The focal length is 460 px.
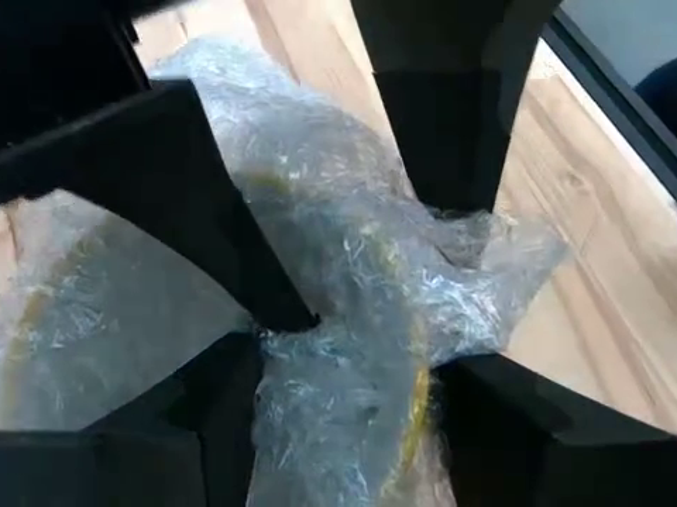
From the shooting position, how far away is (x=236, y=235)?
77mm

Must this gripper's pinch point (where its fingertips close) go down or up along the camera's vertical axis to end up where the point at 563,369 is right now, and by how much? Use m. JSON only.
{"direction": "down", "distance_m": 0.025}

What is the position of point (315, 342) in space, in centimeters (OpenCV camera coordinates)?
(-0.5, 1.7, 8.7)

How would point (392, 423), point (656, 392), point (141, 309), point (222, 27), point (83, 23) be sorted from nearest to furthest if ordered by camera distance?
point (83, 23)
point (392, 423)
point (141, 309)
point (656, 392)
point (222, 27)

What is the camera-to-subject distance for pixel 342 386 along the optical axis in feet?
0.268

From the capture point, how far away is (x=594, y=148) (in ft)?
0.727

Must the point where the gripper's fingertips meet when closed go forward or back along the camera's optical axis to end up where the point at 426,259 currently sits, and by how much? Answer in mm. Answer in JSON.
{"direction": "back", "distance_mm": 24}

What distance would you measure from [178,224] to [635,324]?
187 mm

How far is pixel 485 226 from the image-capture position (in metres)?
0.097

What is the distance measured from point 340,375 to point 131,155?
5.1 centimetres

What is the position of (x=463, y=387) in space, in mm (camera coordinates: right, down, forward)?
(22, 24, 82)

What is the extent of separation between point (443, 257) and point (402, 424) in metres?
0.032

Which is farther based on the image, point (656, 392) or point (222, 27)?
point (222, 27)

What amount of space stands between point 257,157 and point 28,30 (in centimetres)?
4.9

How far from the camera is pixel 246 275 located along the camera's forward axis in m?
0.081

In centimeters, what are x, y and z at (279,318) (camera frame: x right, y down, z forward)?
(-1.1, 1.2, 8.6)

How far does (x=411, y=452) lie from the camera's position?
0.075 m

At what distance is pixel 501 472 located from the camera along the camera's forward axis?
7.1 cm

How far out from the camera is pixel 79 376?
98 mm

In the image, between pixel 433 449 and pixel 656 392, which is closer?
pixel 433 449

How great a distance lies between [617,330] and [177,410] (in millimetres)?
183

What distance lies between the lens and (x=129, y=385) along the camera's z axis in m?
0.097

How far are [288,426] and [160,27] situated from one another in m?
0.275

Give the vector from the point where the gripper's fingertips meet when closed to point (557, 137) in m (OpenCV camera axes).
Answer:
(0.102, -0.075, 0.115)

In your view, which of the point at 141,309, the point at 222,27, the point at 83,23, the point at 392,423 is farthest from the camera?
the point at 222,27

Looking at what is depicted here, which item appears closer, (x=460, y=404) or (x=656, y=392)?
(x=460, y=404)

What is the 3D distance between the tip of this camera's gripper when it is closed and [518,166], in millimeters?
150
